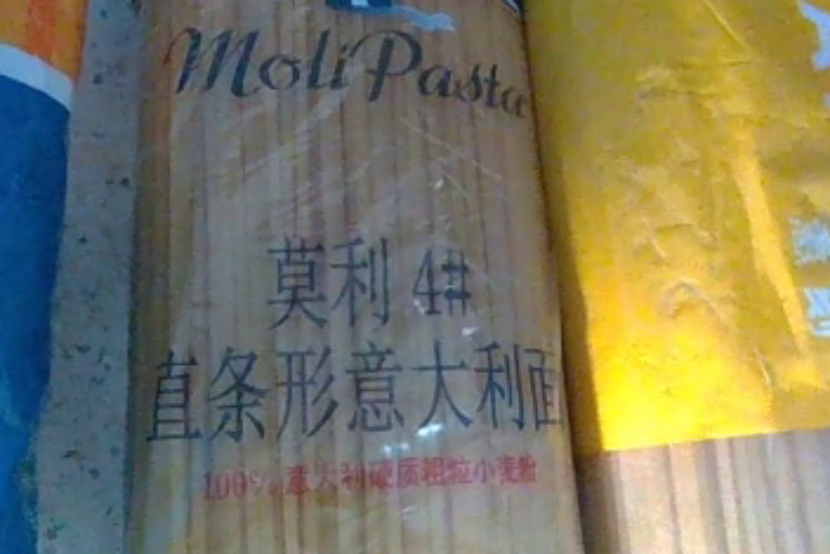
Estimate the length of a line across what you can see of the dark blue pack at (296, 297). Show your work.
Physical size ≈ 7.1 cm
Edges: (135, 297), (555, 297)
Apparent size = 555 - 135 = 420 px
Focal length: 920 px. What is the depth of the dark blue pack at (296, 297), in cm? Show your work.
Distance from the camera = focal length × physical size / apparent size = 920 × 7.1 / 420 = 15.6 cm
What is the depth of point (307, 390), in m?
0.142
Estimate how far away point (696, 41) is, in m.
0.174
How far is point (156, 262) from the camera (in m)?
0.150
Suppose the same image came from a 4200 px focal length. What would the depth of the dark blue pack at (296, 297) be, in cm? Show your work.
Distance from the camera = focal length × physical size / apparent size = 4200 × 7.1 / 420 = 71.0 cm
